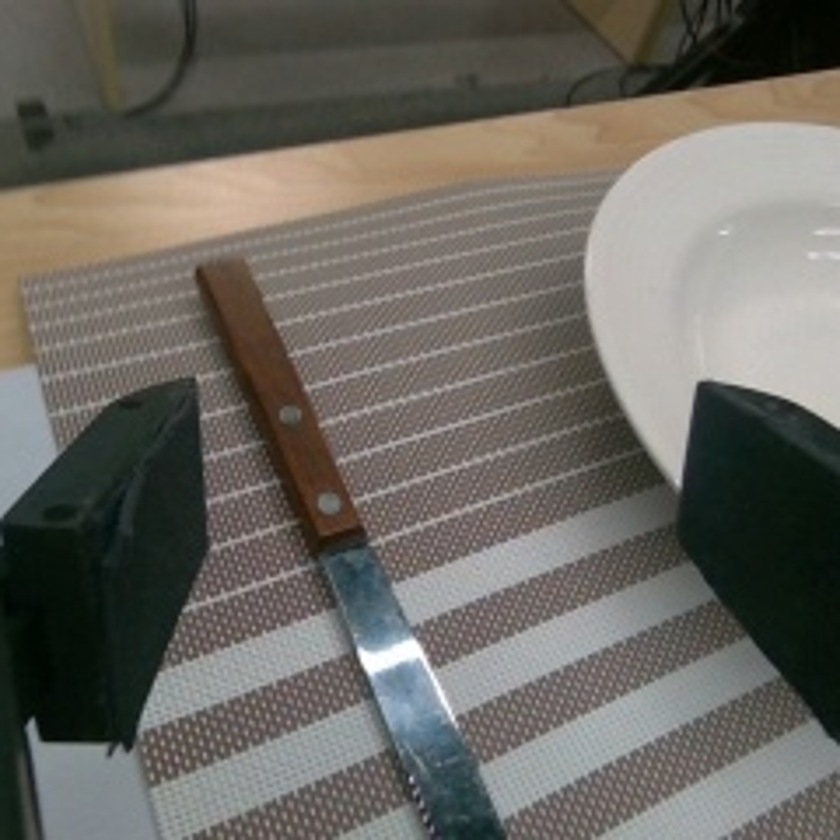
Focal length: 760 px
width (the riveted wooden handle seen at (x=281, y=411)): 15 millimeters
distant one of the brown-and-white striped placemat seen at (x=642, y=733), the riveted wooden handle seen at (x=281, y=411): the riveted wooden handle
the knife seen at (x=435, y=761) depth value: 164 millimeters
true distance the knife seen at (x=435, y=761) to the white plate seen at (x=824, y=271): 214 millimeters
